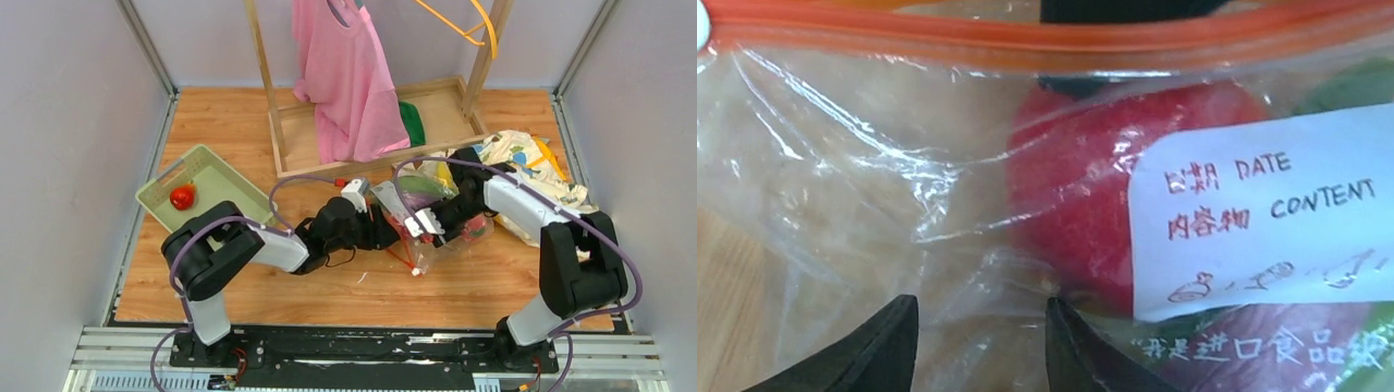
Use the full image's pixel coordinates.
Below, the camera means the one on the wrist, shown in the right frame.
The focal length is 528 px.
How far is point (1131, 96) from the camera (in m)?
0.119
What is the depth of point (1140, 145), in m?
0.118
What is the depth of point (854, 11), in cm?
12.1
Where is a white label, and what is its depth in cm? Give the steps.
Position in the image: (1290, 211)
Edges: (1280, 120), (1291, 302)
Size in the image = sqrt((1291 - 1280)^2 + (302 - 120)^2) = 182 px
Physical size: about 4.4 cm
Distance from the camera = focal length * physical size / size in the image = 528 * 4.4 / 182 = 12.8 cm
